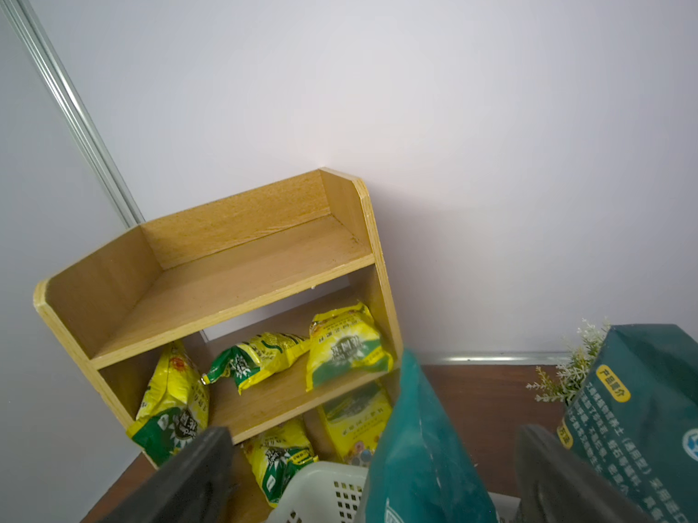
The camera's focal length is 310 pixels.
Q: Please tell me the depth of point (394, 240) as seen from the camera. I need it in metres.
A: 0.583 m
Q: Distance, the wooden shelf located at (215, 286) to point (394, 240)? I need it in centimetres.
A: 32.4 cm
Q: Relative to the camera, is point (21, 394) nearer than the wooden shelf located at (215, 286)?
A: No
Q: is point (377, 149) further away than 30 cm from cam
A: Yes
